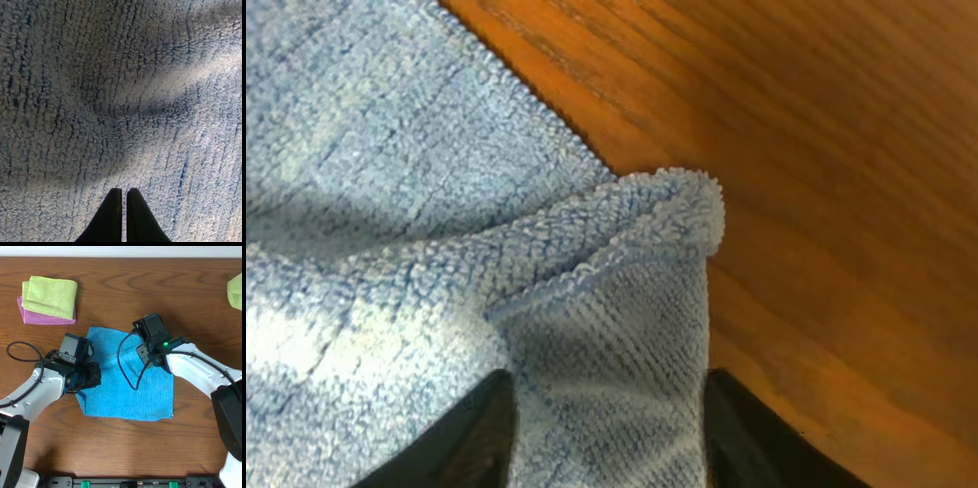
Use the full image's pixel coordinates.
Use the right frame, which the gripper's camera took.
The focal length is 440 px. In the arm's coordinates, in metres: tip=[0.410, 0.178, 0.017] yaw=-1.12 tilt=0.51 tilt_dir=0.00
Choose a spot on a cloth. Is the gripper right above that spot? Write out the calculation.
Cloth: pixel (620, 245)
Where the gripper would land: (592, 390)
Error right in the image ≈ 0.005 m
Error up in the image ≈ 0.034 m
Image right, in the arm's axes = (cos(yaw), sin(yaw)) = (cos(-1.12), sin(-1.12)) = (0.436, -0.900)
Image up, in the arm's axes = (-sin(yaw), cos(yaw)) = (0.900, 0.436)
Move = error right * image right + error up * image up = 0.005 * (0.436, -0.900) + 0.034 * (0.900, 0.436) = (0.033, 0.010) m
Goal = tip + move = (0.410, 0.178) + (0.033, 0.010) = (0.443, 0.188) m
Length of the move = sqrt(0.033^2 + 0.010^2) = 0.034 m
Lined up (within 0.02 m)? 0.034 >= 0.02, so no
